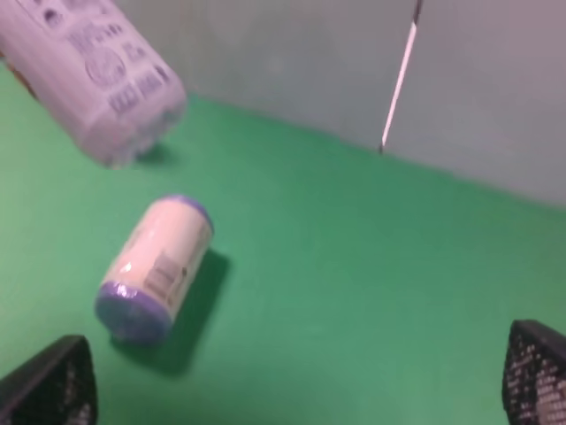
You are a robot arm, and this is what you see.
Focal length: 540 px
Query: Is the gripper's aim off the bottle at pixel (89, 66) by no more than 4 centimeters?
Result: No
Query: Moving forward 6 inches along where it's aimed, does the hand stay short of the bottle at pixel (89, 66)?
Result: No
